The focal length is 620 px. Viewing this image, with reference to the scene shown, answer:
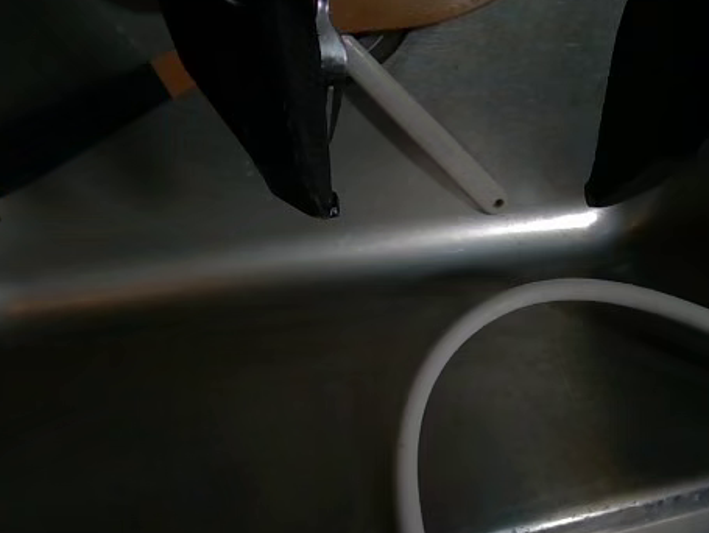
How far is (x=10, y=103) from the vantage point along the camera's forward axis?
295 mm

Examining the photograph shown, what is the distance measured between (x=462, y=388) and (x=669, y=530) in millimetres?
103

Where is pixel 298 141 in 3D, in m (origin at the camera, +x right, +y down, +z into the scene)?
(-0.008, -0.018, 0.088)

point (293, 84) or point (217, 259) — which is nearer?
point (293, 84)

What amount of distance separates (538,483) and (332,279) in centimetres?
17.5

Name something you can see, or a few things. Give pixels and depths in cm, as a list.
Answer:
- white hose (536,292): 29.5 cm

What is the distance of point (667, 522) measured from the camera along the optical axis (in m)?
0.234

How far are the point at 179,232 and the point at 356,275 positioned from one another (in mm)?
102

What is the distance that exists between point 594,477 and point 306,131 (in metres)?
0.216

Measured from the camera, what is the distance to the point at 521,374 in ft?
0.941

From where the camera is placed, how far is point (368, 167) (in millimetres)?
339

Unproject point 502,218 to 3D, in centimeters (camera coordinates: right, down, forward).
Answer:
(9.1, -3.0, 37.7)

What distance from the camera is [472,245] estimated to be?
15.09 inches

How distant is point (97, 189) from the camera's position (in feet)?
1.066

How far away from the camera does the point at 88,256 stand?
0.349 metres

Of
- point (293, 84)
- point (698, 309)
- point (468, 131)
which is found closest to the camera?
point (293, 84)

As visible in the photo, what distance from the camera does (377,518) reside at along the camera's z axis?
0.237 meters

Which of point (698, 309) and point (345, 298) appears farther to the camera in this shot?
point (345, 298)
